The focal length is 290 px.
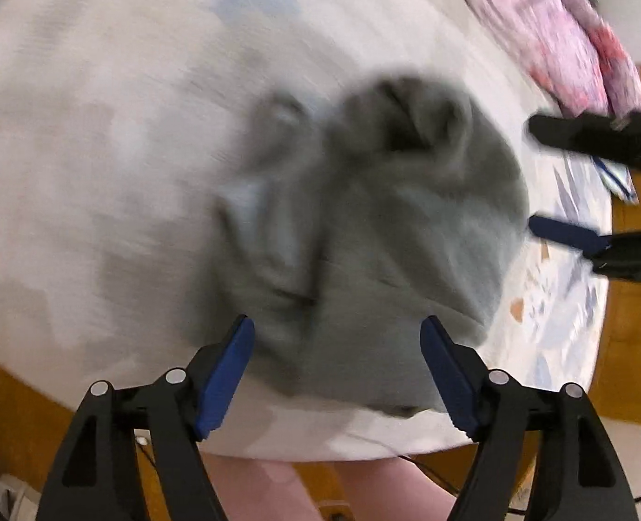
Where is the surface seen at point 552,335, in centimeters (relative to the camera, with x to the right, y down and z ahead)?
(53.5, 18.6, 48.0)

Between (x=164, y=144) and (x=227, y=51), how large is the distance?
0.10 m

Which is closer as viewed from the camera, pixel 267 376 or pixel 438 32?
pixel 267 376

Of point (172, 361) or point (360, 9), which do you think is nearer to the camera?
point (172, 361)

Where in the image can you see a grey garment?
[374,235]

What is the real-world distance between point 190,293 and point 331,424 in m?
0.19

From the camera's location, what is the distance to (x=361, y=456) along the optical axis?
0.28 m

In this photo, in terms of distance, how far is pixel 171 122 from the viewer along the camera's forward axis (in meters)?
0.18

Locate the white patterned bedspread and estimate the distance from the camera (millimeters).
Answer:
(105, 133), 161 millimeters

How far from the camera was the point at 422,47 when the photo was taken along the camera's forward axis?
0.28m

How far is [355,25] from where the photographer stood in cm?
23.5

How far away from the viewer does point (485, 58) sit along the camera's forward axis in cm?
33.9

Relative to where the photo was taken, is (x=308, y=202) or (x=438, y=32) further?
(x=438, y=32)

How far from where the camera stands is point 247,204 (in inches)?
7.88

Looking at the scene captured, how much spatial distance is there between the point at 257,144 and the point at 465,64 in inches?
13.89

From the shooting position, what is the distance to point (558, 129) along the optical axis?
0.13 m

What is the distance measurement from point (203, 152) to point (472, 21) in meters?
0.53

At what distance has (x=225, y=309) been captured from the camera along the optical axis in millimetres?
210

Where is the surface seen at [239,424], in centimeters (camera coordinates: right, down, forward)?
(-7.4, 14.8, 21.8)
